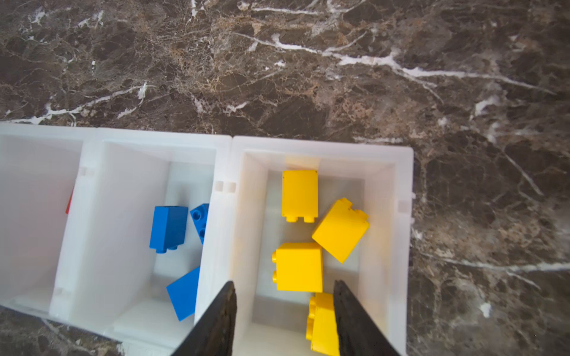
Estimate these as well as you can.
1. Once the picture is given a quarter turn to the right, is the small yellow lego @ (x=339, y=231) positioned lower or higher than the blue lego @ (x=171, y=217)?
Lower
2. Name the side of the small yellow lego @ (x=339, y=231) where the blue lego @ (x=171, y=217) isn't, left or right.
Right
